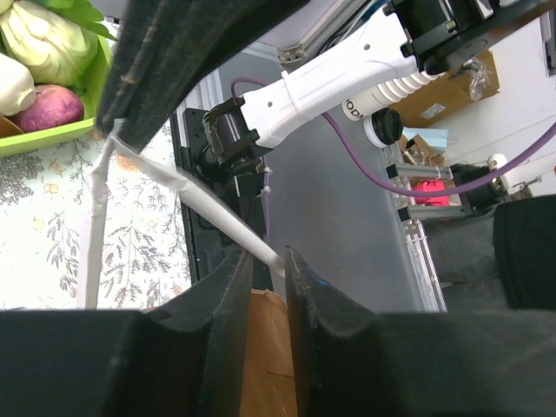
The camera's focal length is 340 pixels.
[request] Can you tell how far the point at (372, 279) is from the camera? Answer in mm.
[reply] 677 millimeters
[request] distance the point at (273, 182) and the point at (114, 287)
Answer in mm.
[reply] 311 millimeters
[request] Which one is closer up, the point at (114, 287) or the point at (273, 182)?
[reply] The point at (114, 287)
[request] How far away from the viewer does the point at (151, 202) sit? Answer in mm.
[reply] 475 millimeters
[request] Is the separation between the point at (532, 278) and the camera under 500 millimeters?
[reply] No
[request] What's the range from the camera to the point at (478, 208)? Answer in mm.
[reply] 924 millimeters
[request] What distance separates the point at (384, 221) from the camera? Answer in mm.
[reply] 754 millimeters
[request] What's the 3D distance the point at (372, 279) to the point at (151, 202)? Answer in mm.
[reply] 445 millimeters
